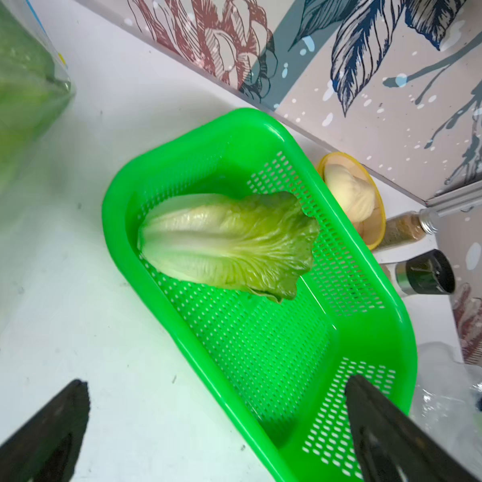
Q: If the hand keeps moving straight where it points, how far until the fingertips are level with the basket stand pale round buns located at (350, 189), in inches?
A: About 12.6 inches, forward only.
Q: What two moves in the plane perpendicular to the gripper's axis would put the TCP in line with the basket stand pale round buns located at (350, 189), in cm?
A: It's 20.0 centimetres right and 3.5 centimetres down in the gripper's frame.
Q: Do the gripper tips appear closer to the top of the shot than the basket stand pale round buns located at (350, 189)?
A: No.
